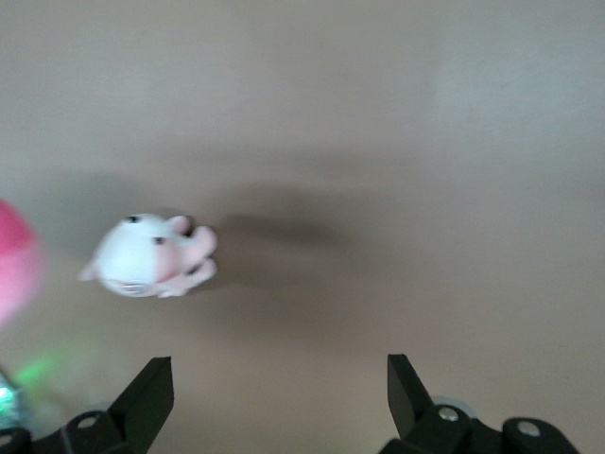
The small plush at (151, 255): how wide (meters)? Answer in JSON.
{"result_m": 0.113}
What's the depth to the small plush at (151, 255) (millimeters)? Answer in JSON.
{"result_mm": 476}
